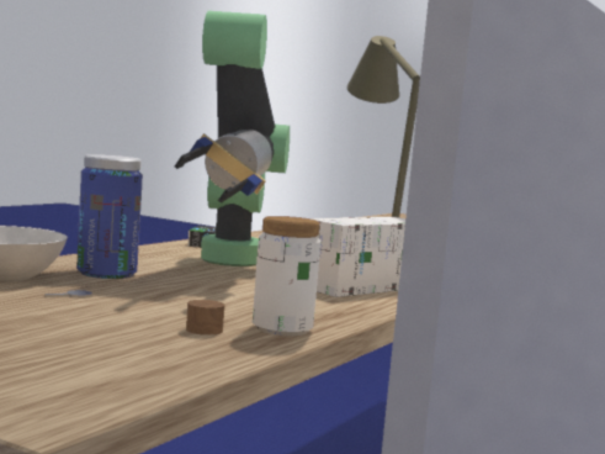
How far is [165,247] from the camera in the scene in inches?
55.27

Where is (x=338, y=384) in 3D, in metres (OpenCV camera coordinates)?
(0.113, 0.501, 2.847)

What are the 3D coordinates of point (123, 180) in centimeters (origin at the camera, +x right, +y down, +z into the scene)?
(-22.0, -5.7, 109.2)

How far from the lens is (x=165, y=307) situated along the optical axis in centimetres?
97.3

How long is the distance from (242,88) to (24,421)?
2.237ft

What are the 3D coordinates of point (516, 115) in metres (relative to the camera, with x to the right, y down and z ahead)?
(0.109, -0.057, 0.463)

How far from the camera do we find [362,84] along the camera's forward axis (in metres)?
1.484

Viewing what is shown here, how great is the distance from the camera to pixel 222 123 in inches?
48.17

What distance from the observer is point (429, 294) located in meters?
0.400

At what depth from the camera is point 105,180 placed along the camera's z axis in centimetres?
108.6

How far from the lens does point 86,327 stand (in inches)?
33.71

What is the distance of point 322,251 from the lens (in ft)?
3.717

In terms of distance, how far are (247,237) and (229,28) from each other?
1.025 feet

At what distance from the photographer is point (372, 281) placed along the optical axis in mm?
1160

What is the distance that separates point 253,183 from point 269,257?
220 millimetres
